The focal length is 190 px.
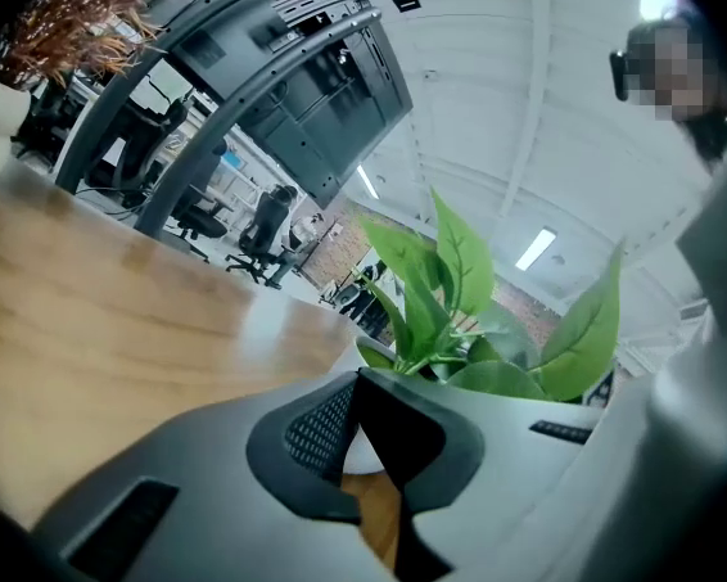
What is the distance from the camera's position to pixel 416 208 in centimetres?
388.9

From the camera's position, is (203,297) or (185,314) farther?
(203,297)

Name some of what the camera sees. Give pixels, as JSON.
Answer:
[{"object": "white flower pot", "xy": [374, 353]}]

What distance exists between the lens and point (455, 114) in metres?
1.56

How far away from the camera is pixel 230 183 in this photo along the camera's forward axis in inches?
89.48

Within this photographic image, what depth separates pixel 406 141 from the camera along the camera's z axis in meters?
2.28

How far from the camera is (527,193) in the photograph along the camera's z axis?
1.84m

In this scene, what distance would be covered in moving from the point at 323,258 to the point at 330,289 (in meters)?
0.99

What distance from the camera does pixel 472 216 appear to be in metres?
3.01

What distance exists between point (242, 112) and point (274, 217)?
5.812ft

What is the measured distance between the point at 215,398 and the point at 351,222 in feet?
15.23

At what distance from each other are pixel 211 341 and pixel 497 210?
3403 mm

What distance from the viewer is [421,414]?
0.07m

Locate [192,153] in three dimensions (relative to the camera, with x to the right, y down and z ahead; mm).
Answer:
(-319, -254, 236)

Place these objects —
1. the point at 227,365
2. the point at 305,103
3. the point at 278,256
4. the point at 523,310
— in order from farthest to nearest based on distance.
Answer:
the point at 523,310, the point at 278,256, the point at 305,103, the point at 227,365

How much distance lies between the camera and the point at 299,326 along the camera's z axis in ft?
1.06

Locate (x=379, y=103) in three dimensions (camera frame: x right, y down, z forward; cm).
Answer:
(6.9, -70.5, 55.1)

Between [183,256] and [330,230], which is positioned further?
[330,230]
